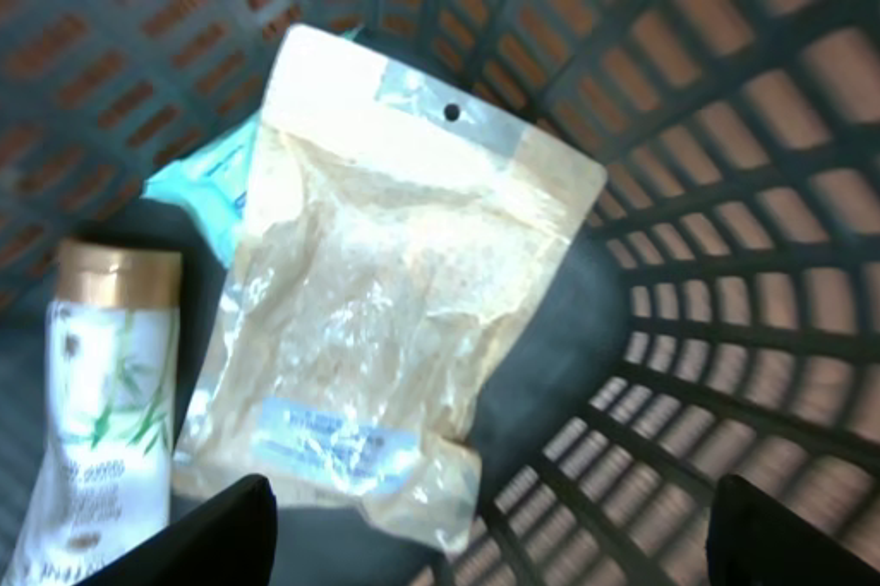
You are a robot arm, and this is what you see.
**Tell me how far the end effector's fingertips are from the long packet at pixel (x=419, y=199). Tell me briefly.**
Something like 194 millimeters.

